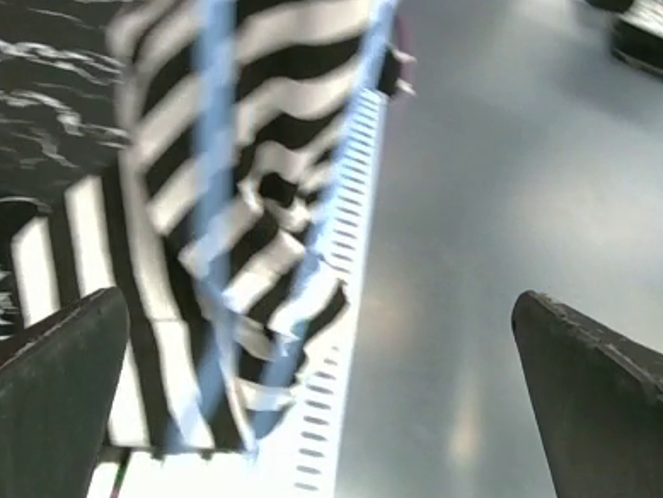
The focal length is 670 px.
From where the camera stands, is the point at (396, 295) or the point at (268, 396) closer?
the point at (268, 396)
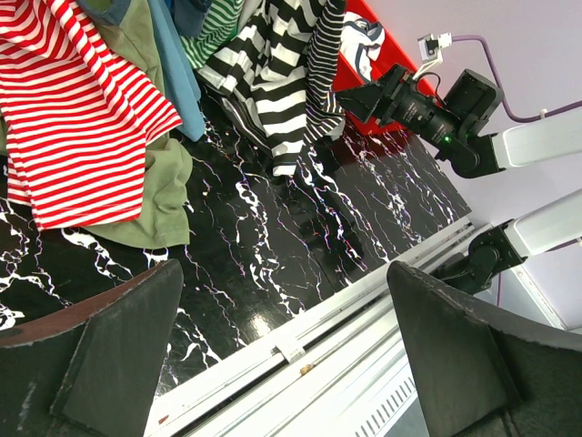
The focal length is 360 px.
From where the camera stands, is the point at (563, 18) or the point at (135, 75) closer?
the point at (135, 75)
